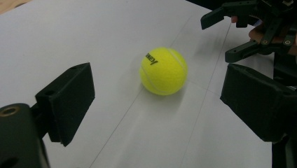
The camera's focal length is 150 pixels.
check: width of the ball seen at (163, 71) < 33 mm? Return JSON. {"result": false}
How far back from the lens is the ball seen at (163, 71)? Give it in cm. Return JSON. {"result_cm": 18.4}
